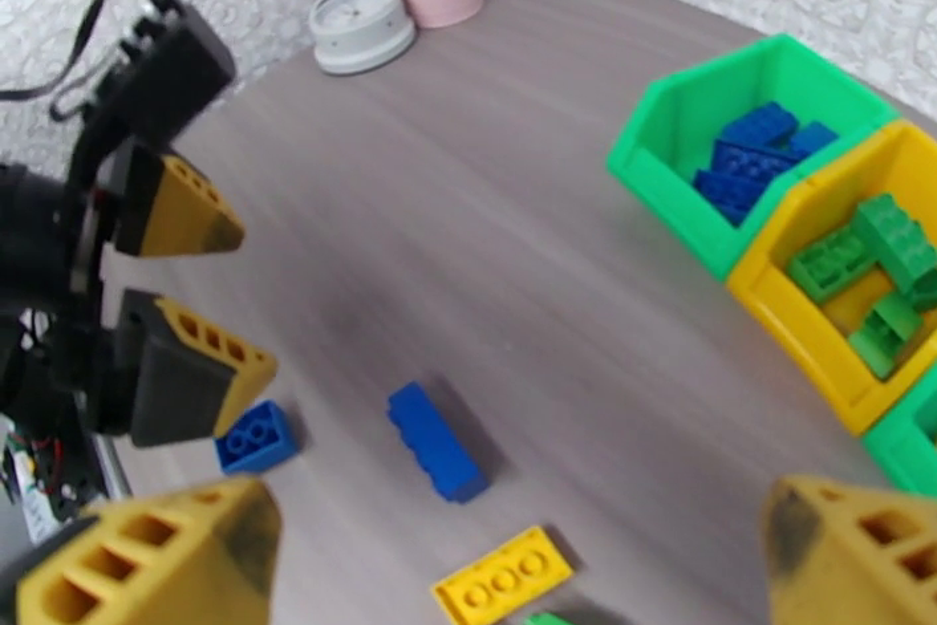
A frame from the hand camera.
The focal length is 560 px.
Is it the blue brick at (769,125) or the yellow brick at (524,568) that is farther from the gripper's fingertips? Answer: The blue brick
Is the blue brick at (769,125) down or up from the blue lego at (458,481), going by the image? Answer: Up
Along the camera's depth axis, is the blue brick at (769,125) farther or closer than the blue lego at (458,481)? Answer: Farther
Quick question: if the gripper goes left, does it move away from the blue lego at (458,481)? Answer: No
